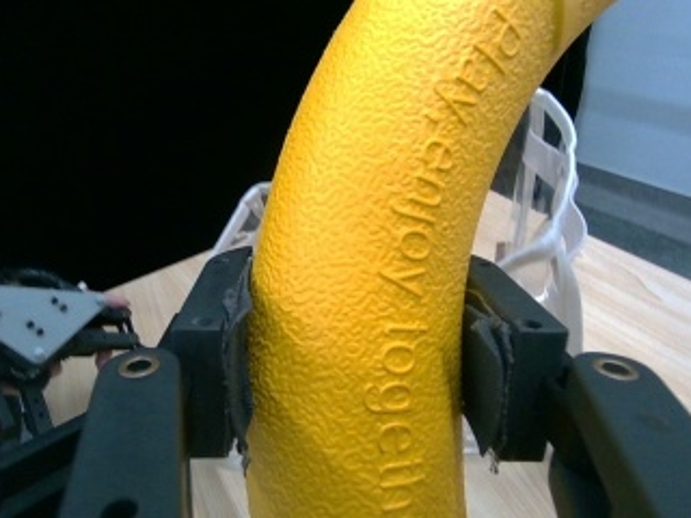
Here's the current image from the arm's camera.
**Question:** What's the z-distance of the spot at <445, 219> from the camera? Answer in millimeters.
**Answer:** 78mm.

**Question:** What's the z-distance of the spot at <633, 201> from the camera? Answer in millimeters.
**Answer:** 1596mm.

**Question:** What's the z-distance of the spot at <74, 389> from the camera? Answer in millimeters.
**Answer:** 430mm.

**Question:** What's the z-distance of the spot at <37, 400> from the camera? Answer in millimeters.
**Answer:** 303mm.

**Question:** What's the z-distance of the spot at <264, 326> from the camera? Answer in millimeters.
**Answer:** 81mm.

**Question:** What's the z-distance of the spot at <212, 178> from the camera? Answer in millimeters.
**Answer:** 1151mm.

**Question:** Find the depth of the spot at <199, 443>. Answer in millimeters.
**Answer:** 74mm.

